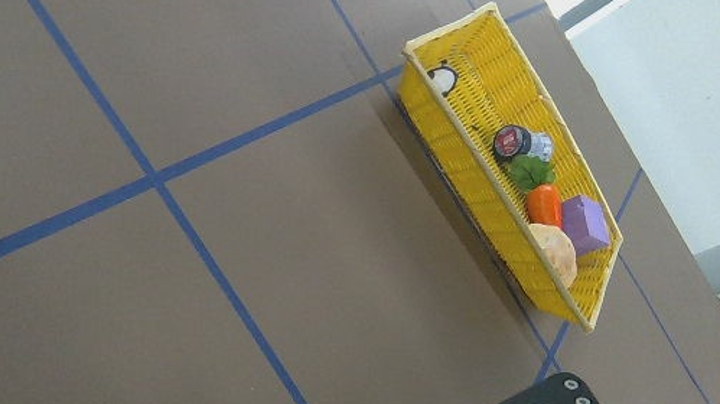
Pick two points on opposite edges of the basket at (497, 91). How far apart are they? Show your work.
Real size ≈ 39.0 cm
Opposite edges: (434, 30), (599, 310)
Size in pixels = √((599 − 434)² + (310 − 30)²) = 325 px
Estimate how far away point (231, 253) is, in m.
0.528
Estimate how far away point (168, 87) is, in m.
0.546
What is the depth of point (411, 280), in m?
0.683
